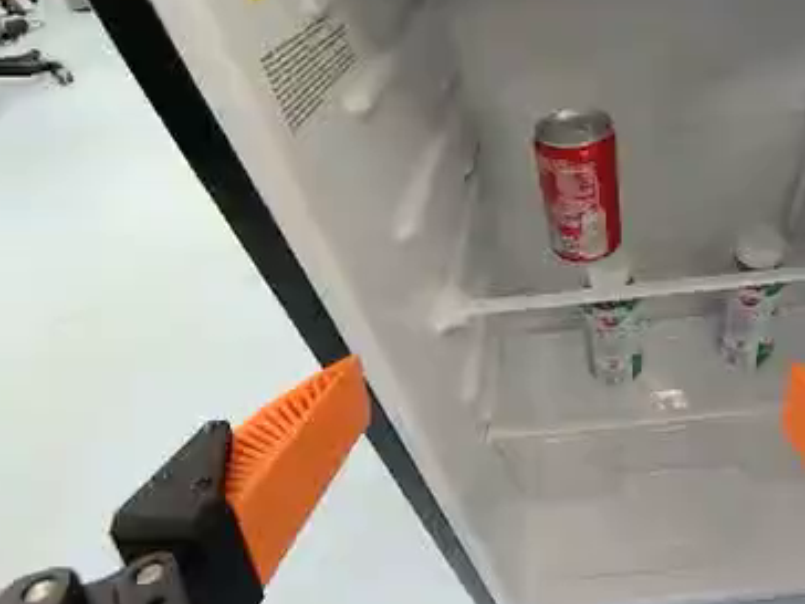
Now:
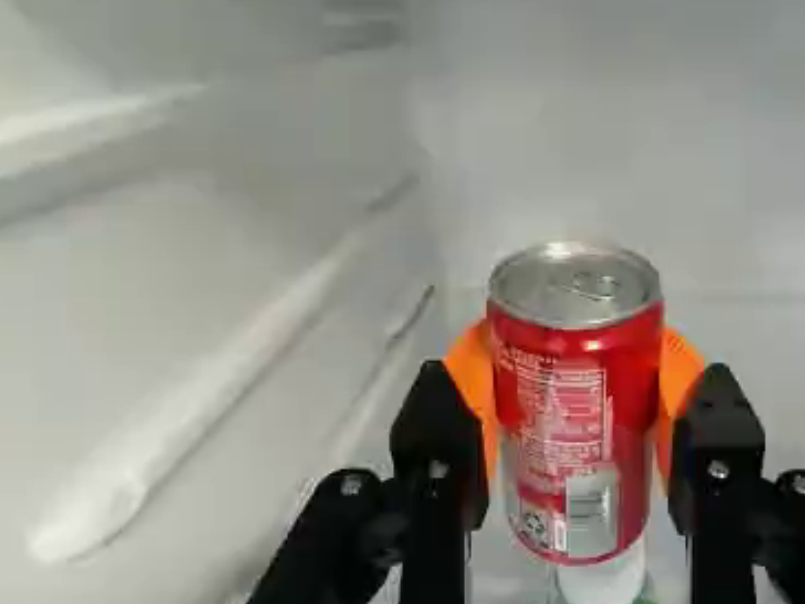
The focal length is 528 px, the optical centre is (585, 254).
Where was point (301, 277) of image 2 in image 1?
[435, 133]
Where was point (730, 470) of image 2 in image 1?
moved
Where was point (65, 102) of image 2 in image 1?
[376, 59]
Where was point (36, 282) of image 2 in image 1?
[385, 132]
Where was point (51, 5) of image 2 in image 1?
[366, 18]
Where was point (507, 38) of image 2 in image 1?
out of view
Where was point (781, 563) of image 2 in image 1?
on the gripper
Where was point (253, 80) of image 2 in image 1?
[406, 29]
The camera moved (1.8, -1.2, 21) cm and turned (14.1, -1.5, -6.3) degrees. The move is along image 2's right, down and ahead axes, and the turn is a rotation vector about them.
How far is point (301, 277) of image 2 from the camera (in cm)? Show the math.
Same point in image 1: (435, 133)
Lens distortion: small
Without the rotation = (435, 133) rotated by (-14.1, 1.5, 6.3) degrees = (461, 251)
Shift in x = 461 - 301 = 160 px
Pixels from centre = 461 - 585 = -124 px
Depth = (focal length × move right - pixels from centre × move ahead) / shift = (528 × 1.8 - (-124) × 21) / 160 = (950.4 - (-2604)) / 160 = 3554.4 / 160 = 22.2 cm
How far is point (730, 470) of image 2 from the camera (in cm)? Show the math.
Same point in image 1: it moved, so can't triangulate
Depth by eye ≈ 13.0 cm
